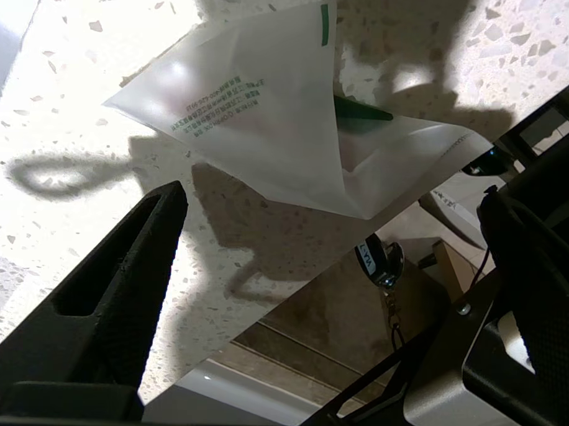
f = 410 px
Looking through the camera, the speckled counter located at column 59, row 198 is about fifteen centimetres away.
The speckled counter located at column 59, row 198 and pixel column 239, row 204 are seven centimetres apart.
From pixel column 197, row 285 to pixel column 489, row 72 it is fourteen centimetres.
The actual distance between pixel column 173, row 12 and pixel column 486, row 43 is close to nine centimetres.
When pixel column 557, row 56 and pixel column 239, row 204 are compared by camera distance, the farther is pixel column 239, row 204.
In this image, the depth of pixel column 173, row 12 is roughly eleven centimetres.
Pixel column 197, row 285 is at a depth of eighteen centimetres.
